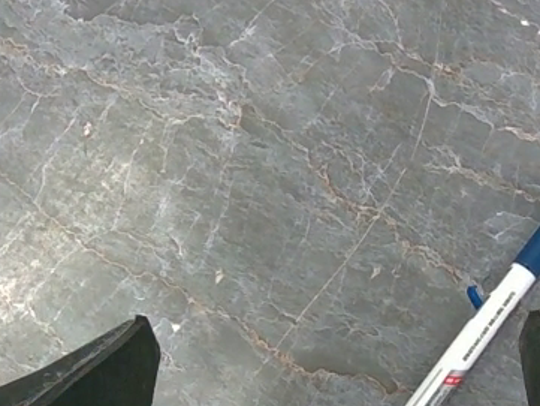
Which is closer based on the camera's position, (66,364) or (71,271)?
(66,364)

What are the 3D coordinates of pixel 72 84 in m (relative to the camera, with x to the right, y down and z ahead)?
(-0.072, -0.043, 0.253)

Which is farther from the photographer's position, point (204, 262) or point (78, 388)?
point (204, 262)

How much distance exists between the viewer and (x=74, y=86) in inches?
9.97

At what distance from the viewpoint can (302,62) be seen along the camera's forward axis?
9.79 inches

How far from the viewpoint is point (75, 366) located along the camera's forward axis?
0.109m

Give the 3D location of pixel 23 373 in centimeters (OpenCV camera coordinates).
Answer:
(-8.8, 6.2, 24.0)

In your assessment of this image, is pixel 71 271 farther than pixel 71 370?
Yes

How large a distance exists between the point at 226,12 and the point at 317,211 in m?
0.083

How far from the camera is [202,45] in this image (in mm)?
252

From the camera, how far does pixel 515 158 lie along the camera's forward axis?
0.238 meters

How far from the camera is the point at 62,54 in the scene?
25.5cm

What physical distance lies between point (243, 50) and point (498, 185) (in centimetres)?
10.9

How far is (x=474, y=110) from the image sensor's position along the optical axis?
9.52 inches

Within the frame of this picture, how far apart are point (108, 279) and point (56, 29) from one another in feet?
0.312

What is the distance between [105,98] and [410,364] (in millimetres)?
150

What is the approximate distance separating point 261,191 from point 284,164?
0.044 ft

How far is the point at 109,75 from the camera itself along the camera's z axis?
0.829ft

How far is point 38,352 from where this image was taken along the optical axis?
24.1 centimetres

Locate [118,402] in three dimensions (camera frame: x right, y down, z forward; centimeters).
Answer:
(-2.7, 3.6, 11.6)

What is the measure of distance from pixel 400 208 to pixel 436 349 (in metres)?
0.054
